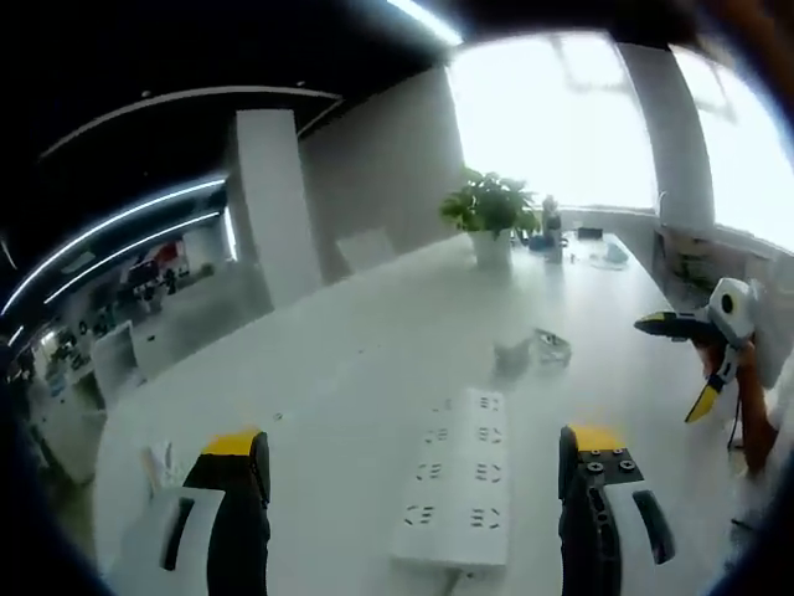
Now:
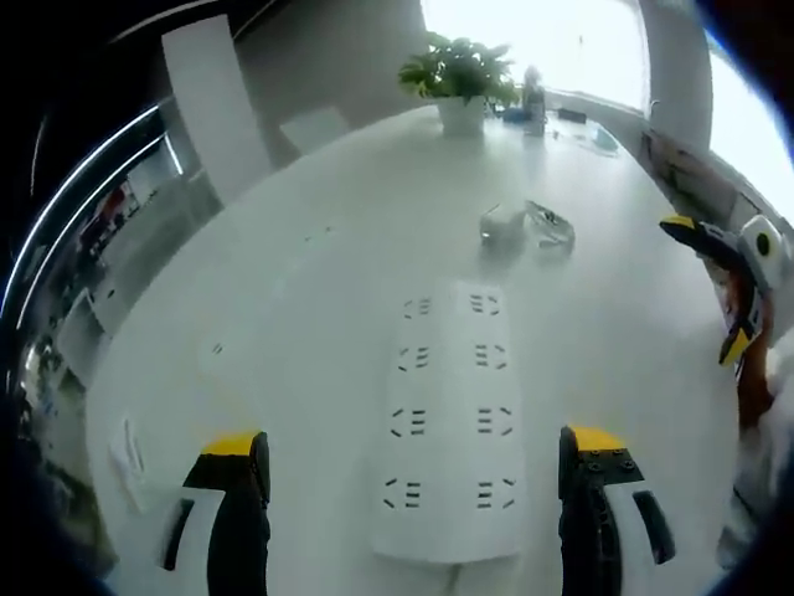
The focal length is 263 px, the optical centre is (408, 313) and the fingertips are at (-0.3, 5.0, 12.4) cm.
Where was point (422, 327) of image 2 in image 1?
[444, 416]
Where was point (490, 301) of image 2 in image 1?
[494, 401]
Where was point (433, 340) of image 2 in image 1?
[450, 424]
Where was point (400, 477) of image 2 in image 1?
[418, 504]
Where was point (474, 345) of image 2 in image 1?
[479, 428]
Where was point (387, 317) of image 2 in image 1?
[417, 412]
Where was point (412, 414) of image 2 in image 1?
[431, 466]
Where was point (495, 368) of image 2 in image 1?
[492, 442]
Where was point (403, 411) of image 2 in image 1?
[426, 465]
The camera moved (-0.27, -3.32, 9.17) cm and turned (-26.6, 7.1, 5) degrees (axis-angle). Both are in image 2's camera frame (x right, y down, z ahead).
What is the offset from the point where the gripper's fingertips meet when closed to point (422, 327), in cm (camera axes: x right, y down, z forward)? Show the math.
In image 1: (444, 416)
Lens distortion: too large to triangulate
Depth ~ 19.3 cm
Right of the camera = (x - centre x) * depth / focal length = (422 - 408) * 19.3 / 263 = 1.0 cm
Down from the camera = (y - centre y) * depth / focal length = (327 - 313) * 19.3 / 263 = 1.0 cm
Offset = (right, down, depth) - fingertips = (1.0, 1.0, 19.3) - (-0.3, 5.0, 12.4) = (1.3, -4.0, 6.9) cm
Between the fingers? no
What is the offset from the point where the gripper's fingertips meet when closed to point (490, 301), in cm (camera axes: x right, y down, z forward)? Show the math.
In image 1: (494, 401)
Lens distortion: too large to triangulate
Depth ~ 20.0 cm
Right of the camera ~ 6.5 cm
Down from the camera ~ -1.0 cm
Offset = (right, down, depth) - fingertips = (6.5, -1.0, 20.0) - (-0.3, 5.0, 12.4) = (6.8, -6.0, 7.6) cm
Between the fingers? no
